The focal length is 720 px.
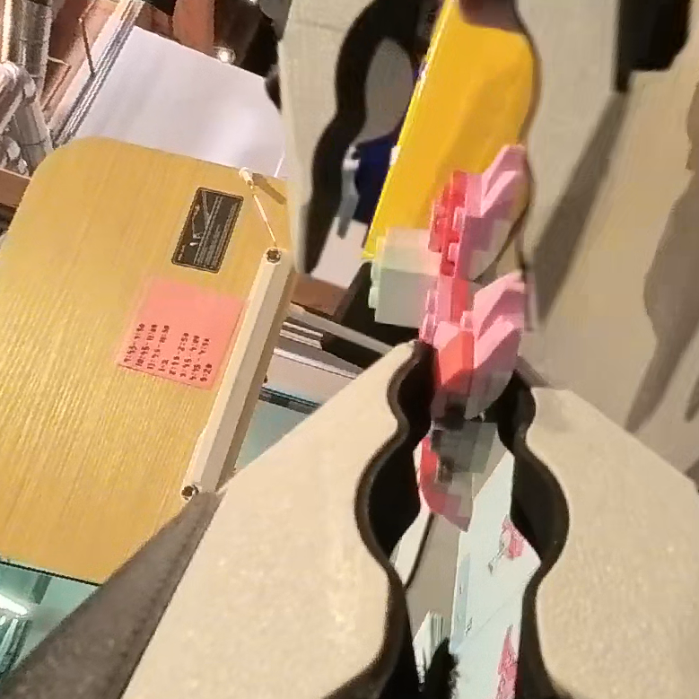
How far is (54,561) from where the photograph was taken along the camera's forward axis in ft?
1.79

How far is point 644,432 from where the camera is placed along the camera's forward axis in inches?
9.14

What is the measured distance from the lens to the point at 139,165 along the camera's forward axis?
655 mm

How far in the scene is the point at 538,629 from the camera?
0.07 meters

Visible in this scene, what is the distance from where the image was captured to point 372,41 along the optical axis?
215 mm

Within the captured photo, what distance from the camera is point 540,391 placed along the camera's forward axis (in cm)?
11.5

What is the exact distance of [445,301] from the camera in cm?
14.9
